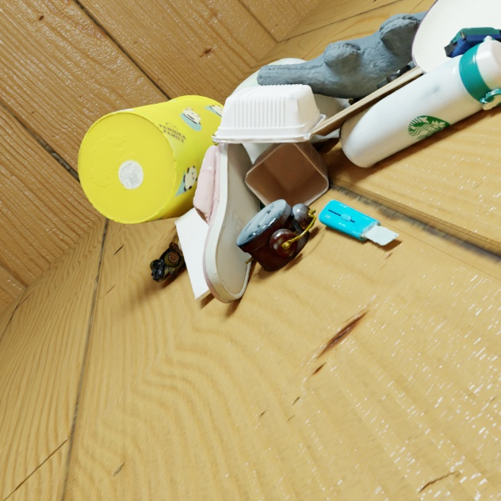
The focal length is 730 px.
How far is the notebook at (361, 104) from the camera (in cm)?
96.8
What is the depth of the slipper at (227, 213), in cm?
98.0
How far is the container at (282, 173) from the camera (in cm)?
103.6
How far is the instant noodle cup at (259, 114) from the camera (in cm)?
102.4
